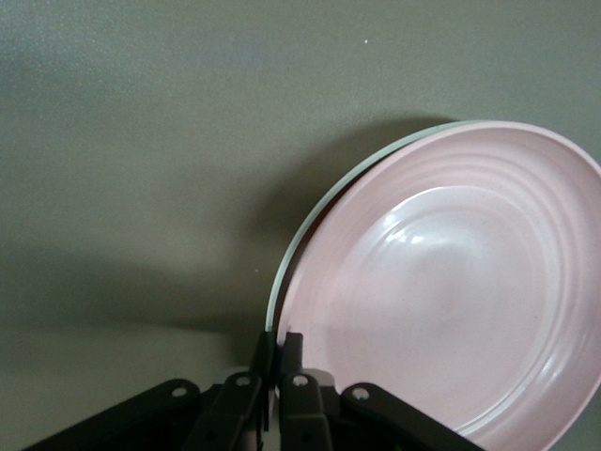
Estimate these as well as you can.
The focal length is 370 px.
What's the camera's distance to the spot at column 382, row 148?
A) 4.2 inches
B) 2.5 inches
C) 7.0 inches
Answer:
C
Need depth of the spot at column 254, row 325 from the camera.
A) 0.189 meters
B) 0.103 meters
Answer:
A
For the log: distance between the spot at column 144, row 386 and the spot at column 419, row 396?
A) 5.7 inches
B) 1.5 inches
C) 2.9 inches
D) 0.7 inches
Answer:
A
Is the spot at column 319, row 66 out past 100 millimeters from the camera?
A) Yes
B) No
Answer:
A
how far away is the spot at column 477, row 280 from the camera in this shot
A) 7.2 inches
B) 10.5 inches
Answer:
A
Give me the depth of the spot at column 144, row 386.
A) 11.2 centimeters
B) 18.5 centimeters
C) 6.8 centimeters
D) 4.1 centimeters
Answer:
B
